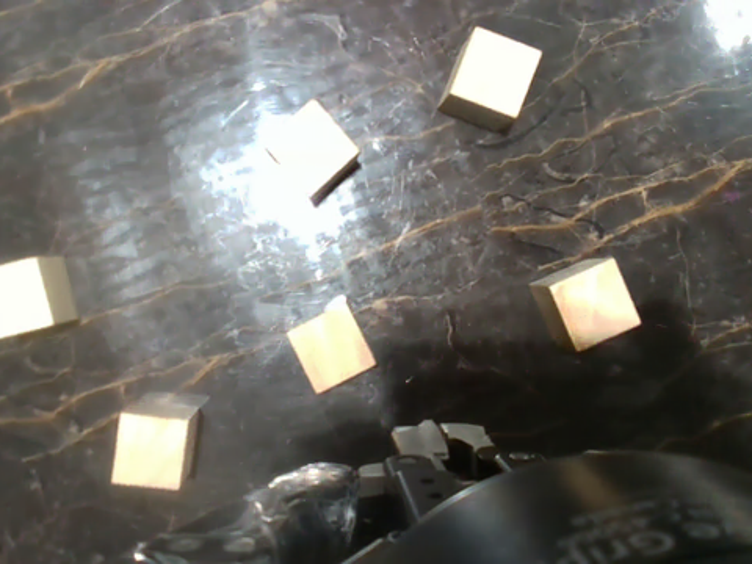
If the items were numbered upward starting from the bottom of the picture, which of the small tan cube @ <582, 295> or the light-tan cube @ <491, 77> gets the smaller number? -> The small tan cube.
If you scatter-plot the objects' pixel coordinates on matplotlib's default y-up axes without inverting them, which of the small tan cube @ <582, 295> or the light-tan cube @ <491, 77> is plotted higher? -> The small tan cube.
